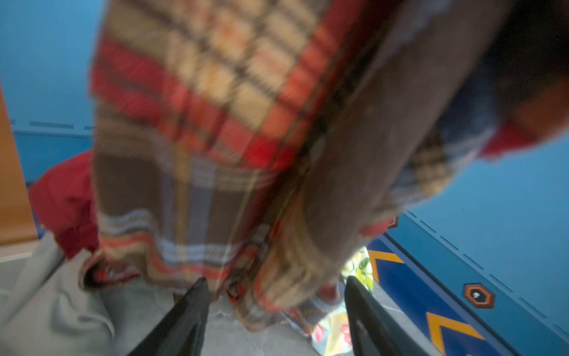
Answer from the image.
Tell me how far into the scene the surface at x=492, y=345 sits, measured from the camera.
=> 379 mm
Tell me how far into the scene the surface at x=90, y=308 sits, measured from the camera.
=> 198 mm
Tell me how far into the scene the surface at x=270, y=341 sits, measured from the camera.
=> 287 mm
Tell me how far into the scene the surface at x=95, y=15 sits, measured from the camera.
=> 206 mm
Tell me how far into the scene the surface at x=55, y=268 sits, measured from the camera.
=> 231 mm
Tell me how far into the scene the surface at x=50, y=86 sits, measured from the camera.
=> 215 mm
